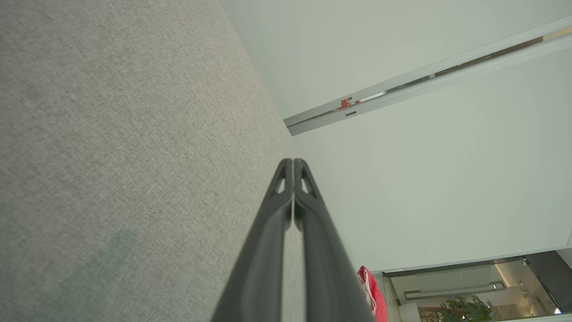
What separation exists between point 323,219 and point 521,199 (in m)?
1.148

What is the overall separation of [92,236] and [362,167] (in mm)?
843

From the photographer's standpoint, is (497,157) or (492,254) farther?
(492,254)

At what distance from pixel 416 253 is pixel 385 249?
0.501 feet

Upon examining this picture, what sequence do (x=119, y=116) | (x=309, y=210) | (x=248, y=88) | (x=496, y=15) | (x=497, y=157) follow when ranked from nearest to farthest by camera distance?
(x=309, y=210) → (x=119, y=116) → (x=248, y=88) → (x=496, y=15) → (x=497, y=157)

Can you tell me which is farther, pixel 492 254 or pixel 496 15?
pixel 492 254

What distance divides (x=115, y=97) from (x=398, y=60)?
700mm

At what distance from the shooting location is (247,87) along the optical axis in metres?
0.338

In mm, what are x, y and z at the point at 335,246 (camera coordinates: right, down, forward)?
(14, 26, 61)

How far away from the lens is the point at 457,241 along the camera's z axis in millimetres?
981

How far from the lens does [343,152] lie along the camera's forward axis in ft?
2.735

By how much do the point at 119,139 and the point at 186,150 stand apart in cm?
5.5

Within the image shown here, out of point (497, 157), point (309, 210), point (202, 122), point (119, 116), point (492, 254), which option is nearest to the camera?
point (309, 210)

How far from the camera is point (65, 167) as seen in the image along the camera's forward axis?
4.67 inches

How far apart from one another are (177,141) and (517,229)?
129.2cm

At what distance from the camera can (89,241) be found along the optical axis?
0.396 feet

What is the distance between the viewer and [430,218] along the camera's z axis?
0.942 metres

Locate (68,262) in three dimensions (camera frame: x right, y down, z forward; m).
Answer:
(-0.118, 0.060, 0.111)

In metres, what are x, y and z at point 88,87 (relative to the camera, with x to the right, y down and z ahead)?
(-0.130, -0.043, 0.138)

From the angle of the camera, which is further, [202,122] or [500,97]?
[500,97]

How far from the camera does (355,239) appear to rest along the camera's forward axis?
1.095m

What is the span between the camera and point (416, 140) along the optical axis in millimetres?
759

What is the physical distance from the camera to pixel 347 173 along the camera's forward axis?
0.883m
